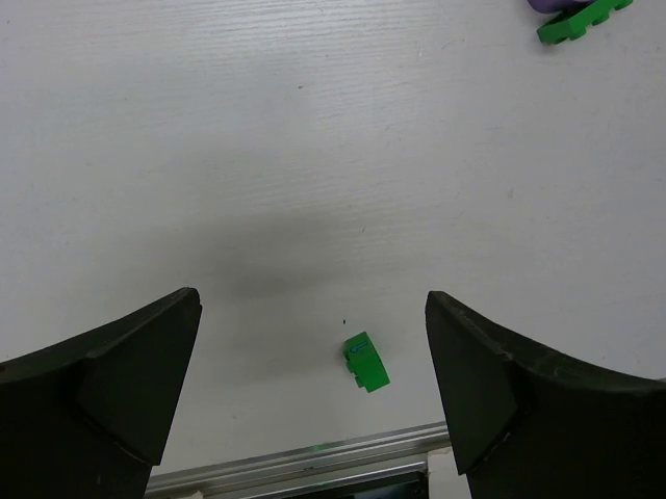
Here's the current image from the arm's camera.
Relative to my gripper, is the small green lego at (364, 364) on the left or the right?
Going by the photo, right.
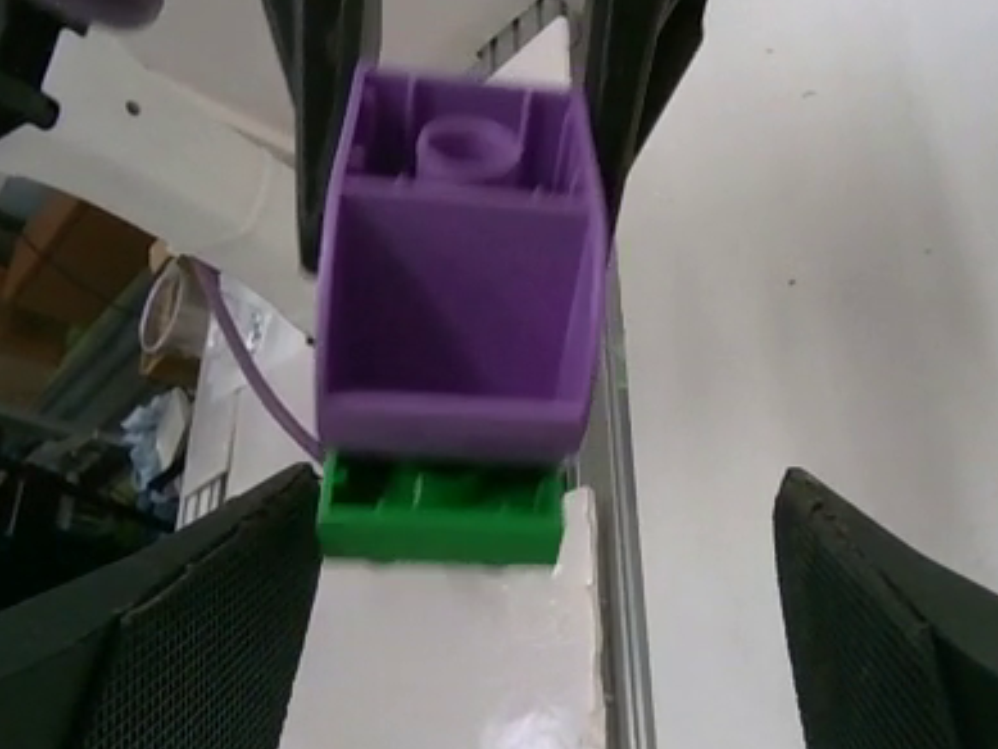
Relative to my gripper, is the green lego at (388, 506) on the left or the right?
Going by the photo, left.
